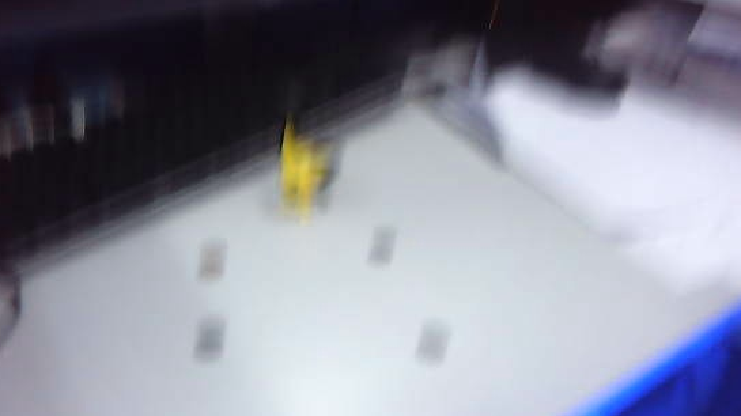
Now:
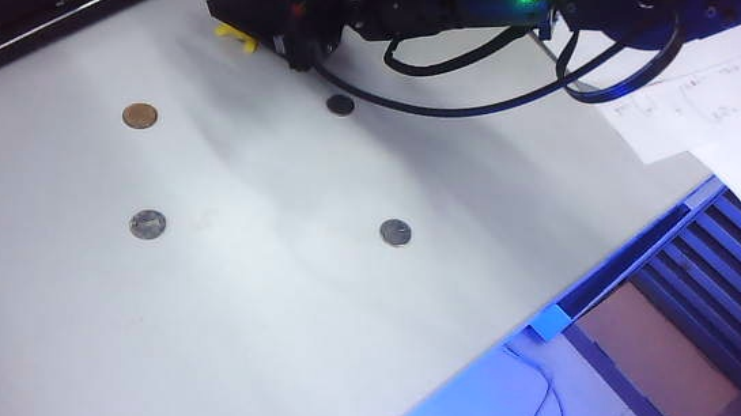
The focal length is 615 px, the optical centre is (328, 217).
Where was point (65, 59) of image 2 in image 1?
[159, 233]
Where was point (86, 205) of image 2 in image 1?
[162, 331]
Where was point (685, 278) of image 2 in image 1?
out of view
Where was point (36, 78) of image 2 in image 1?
[135, 246]
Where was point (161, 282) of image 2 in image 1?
[216, 386]
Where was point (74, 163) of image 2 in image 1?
[156, 302]
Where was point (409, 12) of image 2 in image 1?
moved
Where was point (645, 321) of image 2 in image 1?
out of view
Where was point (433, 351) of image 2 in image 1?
out of view
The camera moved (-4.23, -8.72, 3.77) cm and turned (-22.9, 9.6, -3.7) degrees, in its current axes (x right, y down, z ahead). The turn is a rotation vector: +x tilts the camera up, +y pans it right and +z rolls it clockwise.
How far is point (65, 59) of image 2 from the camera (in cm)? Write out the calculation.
Same point in image 1: (159, 233)
Lens distortion: small
Without the rotation = (159, 233) rotated by (22.9, -9.6, 3.7) degrees = (29, -49)
Disparity in y = -49 - 59 = -108 px
Pixels from centre = -49 - 217 = -266 px
Depth = (focal length * move down - pixels from centre * move ahead) / disparity = (615 * (-8.72) - (-266) * 3.77) / (-108) = (-5362.8 - (-1002.82)) / (-108) = -4359.98 / (-108) = 40.4 cm
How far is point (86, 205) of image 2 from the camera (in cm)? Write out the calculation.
Same point in image 1: (162, 331)
Lens distortion: small
Without the rotation = (162, 331) rotated by (22.9, -9.6, 3.7) degrees = (42, 65)
Disparity in y = 65 - 205 = -140 px
Pixels from centre = 65 - 217 = -152 px
Depth = (focal length * move down - pixels from centre * move ahead) / disparity = (615 * (-8.72) - (-152) * 3.77) / (-140) = (-5362.8 - (-573.04)) / (-140) = -4789.76 / (-140) = 34.2 cm
